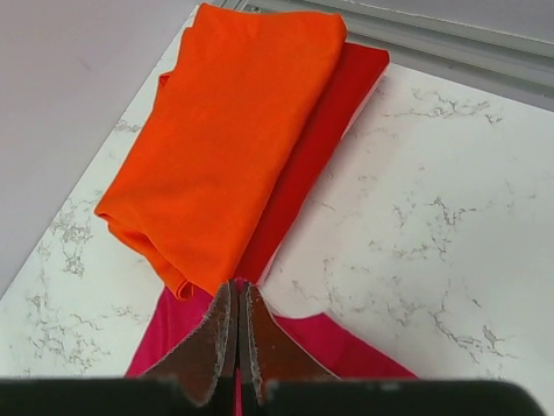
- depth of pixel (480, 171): 325mm
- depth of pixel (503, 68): 354mm
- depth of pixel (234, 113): 381mm
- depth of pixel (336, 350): 321mm
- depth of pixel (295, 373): 78mm
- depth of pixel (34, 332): 550mm
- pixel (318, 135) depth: 355mm
